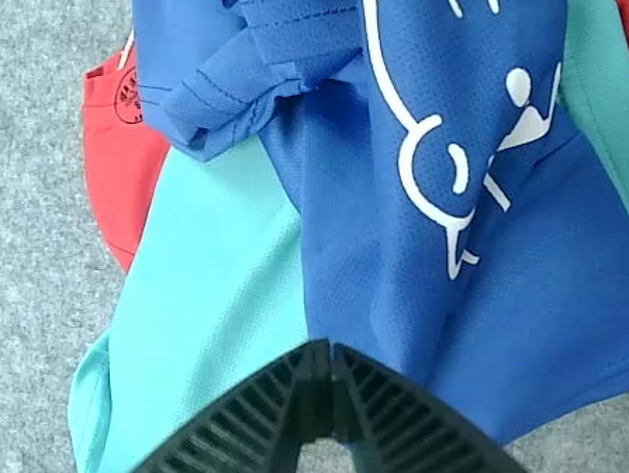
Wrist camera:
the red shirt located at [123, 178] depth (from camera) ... 305 mm
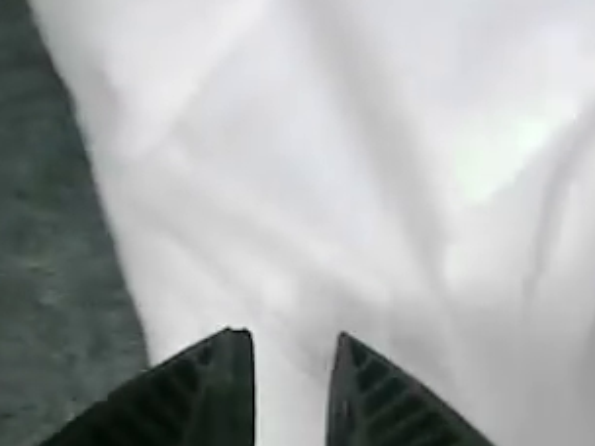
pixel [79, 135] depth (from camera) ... 171 mm
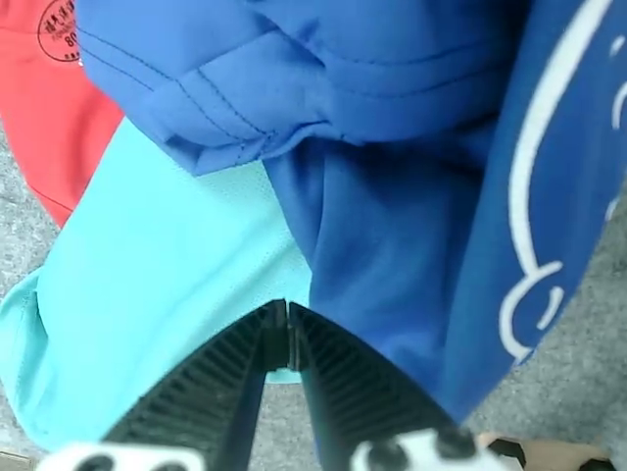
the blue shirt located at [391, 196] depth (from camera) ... 126 mm
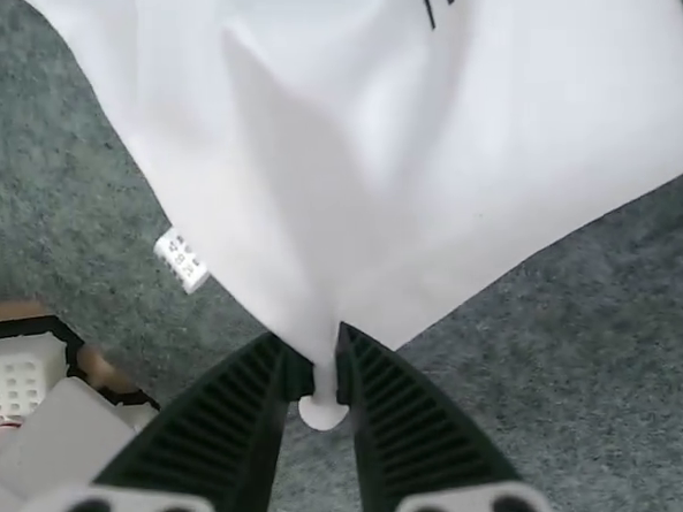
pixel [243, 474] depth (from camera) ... 86 mm
